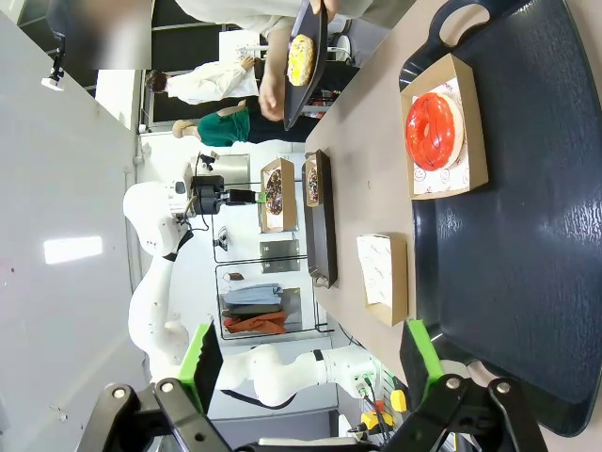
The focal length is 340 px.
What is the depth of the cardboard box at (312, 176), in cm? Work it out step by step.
Physical size ≈ 15.1 cm
Endpoints: (312, 154), (314, 206)
Size in pixels = √((314 - 312)² + (206 - 154)²) = 52 px
Depth = focal length × physical size / size in pixels = 340 × 15.1 / 52 = 98.7 cm
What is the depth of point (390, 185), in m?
0.55
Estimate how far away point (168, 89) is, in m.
2.25
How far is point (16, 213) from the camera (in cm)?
168.1
